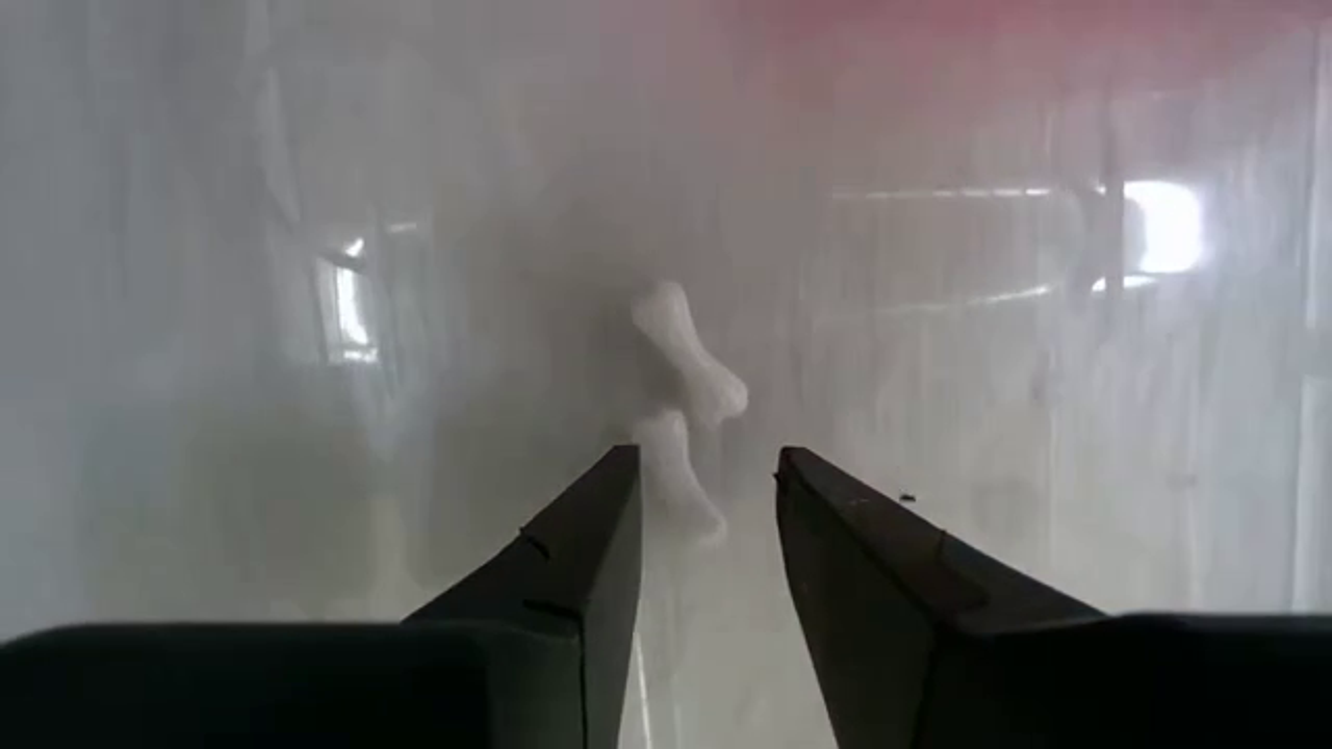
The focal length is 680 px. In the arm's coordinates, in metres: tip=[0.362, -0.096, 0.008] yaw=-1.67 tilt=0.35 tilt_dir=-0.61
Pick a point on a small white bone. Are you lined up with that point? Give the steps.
Small white bone: pixel (714, 388)
Going straight down, the gripper lands at: (710, 471)
Error right in the image ≈ 0.001 m
Error up in the image ≈ 0.015 m
Image right, in the arm's axes = (cos(yaw), sin(yaw)) = (cos(-1.67), sin(-1.67)) = (-0.099, -0.995)
Image up, in the arm's axes = (-sin(yaw), cos(yaw)) = (0.995, -0.099)
Move = error right · image right + error up · image up = 0.001 · (-0.099, -0.995) + 0.015 · (0.995, -0.099) = (0.015, -0.002) m
Target = tip + move = (0.362, -0.096) + (0.015, -0.002) = (0.377, -0.098) m
Distance to move = √(0.015² + (-0.002)²) = 0.015 m
Lined up (within 0.02 m)? 0.015 < 0.02, so yes
